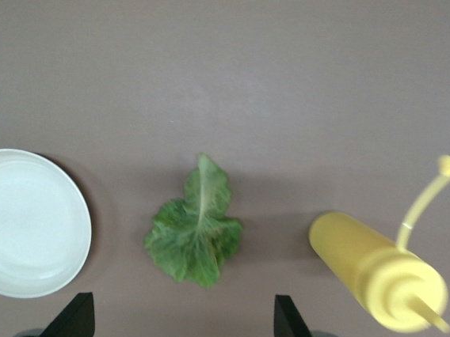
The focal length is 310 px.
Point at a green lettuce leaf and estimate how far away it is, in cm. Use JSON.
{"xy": [192, 239], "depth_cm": 39.2}
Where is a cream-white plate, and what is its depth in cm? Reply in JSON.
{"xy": [20, 219], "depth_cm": 40.8}
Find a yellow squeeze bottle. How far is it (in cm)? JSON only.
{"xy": [399, 289], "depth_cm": 23.4}
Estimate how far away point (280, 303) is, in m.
0.137
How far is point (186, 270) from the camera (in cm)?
40.2
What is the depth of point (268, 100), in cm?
37.7
